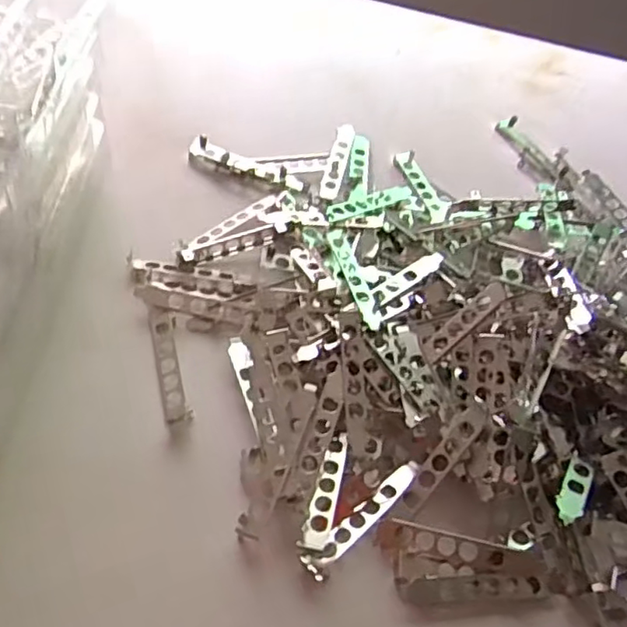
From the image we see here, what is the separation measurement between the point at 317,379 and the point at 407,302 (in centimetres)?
9.9

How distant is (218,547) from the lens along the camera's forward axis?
438 millimetres

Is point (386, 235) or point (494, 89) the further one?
point (494, 89)

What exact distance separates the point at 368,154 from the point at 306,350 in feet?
0.888

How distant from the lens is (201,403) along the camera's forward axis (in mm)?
492

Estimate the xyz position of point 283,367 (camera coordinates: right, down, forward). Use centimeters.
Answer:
(-2.5, 4.4, 50.8)

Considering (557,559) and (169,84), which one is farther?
(169,84)

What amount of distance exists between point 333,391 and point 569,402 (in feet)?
0.619

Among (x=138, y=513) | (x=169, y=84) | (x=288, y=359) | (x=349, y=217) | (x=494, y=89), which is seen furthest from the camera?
(x=494, y=89)

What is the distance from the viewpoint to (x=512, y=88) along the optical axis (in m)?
0.803

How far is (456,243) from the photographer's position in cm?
58.7

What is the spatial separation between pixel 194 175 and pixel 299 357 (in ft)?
0.787

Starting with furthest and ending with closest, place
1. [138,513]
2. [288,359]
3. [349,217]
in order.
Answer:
1. [349,217]
2. [288,359]
3. [138,513]

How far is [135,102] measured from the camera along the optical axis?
0.663 m

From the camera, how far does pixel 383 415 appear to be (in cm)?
48.9

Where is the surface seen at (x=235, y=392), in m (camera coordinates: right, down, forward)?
(-0.064, 0.064, 0.502)

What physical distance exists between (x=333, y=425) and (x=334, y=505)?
6.1 cm

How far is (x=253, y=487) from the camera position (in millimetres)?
451

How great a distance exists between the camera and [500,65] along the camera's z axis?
0.790 m

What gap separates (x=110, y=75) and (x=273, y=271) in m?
0.307

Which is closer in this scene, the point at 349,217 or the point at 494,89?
the point at 349,217

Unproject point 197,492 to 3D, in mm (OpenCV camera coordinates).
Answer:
(-85, 131, 455)

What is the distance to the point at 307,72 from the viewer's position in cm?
74.7
